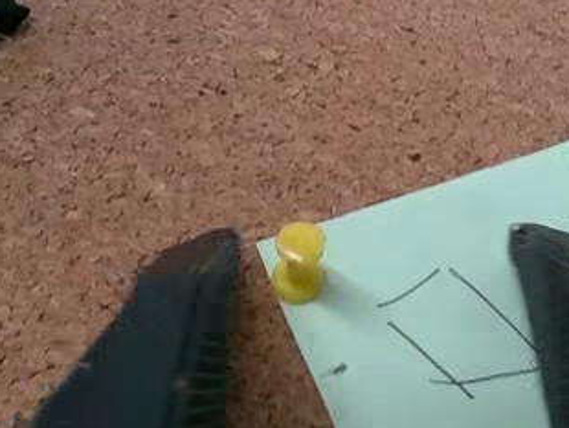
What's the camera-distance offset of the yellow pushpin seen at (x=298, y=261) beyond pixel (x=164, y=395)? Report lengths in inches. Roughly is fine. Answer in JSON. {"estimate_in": 1}
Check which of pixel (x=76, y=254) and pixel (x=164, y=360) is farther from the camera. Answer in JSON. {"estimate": "pixel (x=76, y=254)"}
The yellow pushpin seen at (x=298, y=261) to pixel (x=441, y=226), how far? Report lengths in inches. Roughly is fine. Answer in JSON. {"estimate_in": 1}
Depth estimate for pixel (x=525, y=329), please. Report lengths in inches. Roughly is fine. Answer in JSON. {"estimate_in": 4}
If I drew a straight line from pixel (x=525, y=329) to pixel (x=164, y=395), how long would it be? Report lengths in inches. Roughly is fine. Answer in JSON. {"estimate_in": 2}
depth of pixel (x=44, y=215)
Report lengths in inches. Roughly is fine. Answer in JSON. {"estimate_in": 4}
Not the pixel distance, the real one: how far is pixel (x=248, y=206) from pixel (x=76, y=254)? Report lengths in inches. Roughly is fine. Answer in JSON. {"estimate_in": 1}
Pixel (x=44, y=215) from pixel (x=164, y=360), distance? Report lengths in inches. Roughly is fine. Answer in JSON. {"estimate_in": 2}
